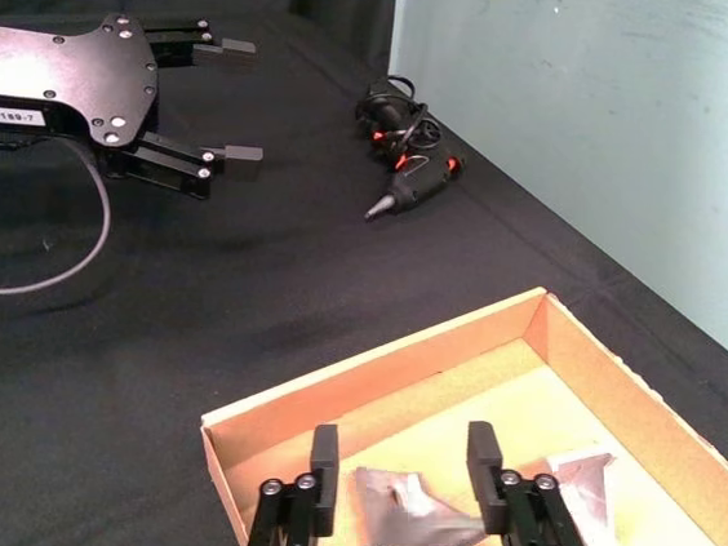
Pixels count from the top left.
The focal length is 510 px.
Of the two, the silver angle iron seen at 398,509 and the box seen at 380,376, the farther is the box.
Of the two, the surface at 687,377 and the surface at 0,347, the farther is the surface at 687,377.
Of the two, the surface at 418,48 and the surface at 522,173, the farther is the surface at 418,48.
